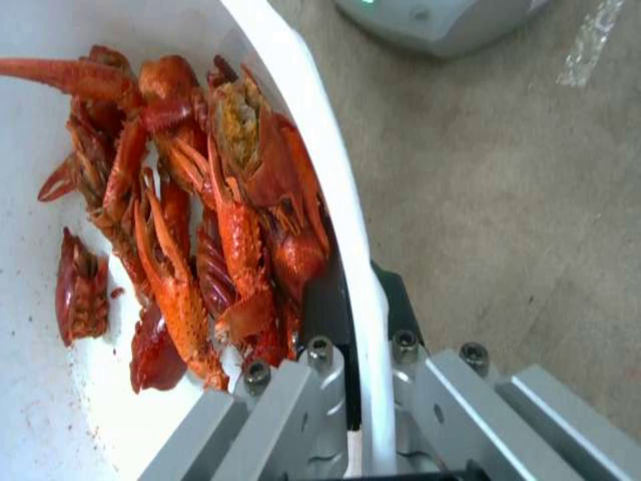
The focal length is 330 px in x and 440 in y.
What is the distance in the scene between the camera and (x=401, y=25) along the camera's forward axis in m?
0.559

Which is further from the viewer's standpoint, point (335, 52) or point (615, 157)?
point (335, 52)

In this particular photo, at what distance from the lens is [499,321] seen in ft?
2.179

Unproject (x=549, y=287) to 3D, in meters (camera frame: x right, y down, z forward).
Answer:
(0.434, 0.061, 0.624)

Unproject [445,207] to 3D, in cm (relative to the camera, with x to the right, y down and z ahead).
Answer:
(25.9, -5.9, 69.0)

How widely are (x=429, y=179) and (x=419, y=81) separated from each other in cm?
15.8

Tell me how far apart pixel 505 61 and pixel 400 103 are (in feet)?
0.677

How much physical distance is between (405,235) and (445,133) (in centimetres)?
18.1

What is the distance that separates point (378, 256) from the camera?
75.9 centimetres

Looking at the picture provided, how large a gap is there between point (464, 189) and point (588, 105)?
0.225 metres

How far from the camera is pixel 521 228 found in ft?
2.059

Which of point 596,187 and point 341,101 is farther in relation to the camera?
point 341,101

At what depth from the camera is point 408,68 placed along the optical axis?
70.6 cm

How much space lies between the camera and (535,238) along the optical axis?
620 millimetres

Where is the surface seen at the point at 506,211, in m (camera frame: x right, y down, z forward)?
(0.359, -0.049, 0.636)

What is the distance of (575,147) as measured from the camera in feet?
1.902

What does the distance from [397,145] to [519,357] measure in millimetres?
412

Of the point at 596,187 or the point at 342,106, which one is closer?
the point at 596,187

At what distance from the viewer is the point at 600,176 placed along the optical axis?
57.4cm

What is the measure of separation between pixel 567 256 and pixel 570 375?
0.172m

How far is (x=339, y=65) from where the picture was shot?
30.33 inches
